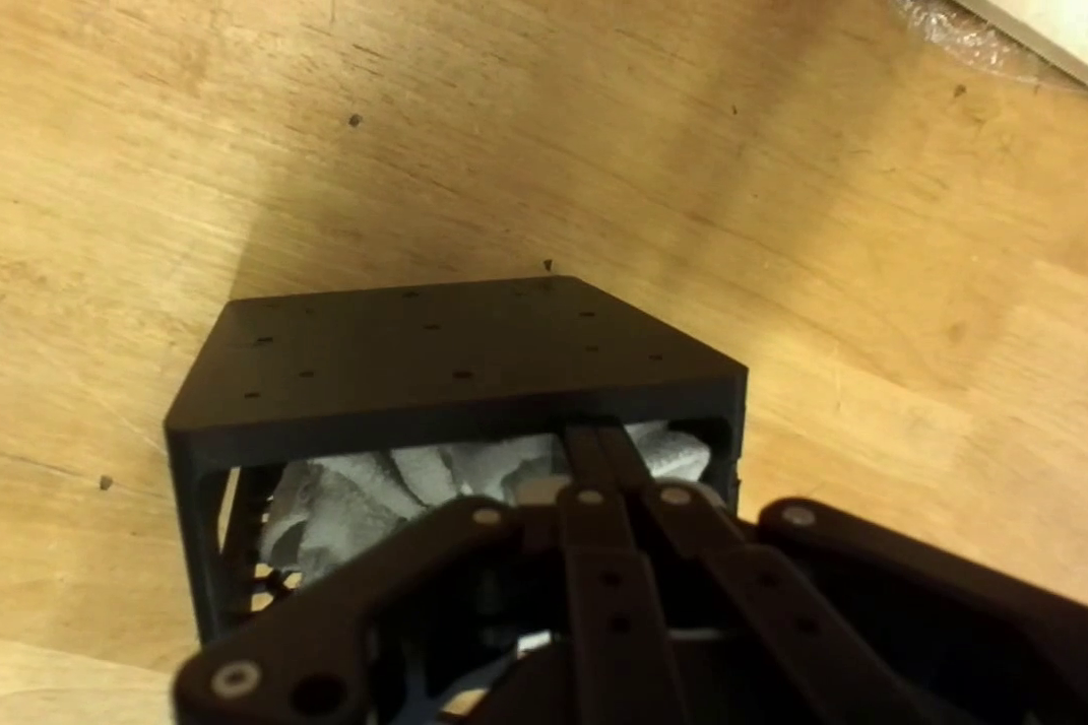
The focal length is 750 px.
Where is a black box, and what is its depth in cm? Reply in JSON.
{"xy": [452, 348], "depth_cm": 20.3}
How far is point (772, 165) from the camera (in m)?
0.304
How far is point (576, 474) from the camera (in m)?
0.138
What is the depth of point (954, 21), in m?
0.299
